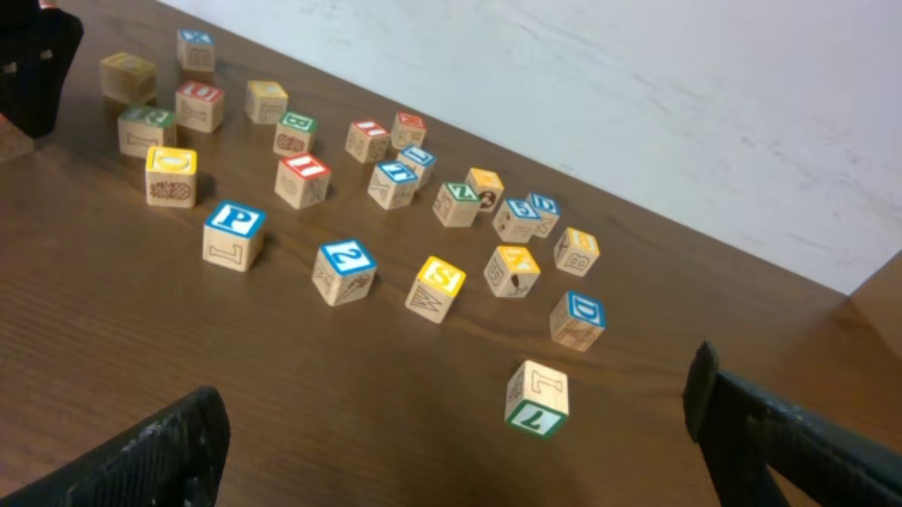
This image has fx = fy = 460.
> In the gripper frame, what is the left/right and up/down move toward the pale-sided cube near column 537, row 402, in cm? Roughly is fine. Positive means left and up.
-5, -12
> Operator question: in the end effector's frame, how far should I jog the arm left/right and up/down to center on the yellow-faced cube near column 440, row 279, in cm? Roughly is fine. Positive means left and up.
1, -8
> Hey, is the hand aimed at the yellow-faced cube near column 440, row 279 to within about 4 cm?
no
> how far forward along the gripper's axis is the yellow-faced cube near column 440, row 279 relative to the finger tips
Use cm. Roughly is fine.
21
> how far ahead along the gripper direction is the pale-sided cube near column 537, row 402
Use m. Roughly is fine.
0.14
